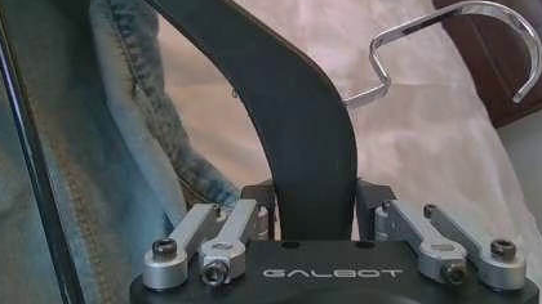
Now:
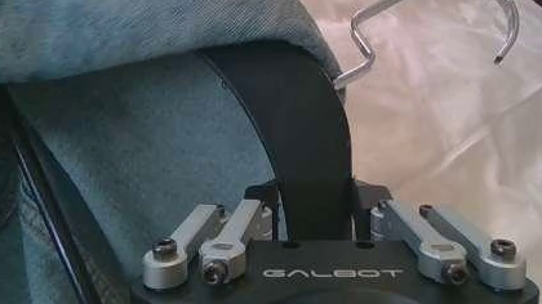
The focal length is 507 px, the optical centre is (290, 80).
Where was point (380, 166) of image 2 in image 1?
hidden
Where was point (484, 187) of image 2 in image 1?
hidden
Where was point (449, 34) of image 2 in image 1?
[350, 10]
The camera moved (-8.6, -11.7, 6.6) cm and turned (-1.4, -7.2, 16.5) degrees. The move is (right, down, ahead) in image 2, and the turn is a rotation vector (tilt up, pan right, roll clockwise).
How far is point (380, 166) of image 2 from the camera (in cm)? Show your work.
Same point in image 1: hidden, so can't triangulate
Estimated depth ≈ 50.0 cm
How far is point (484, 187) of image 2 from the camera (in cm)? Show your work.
Same point in image 1: hidden, so can't triangulate
Estimated depth ≈ 58.9 cm
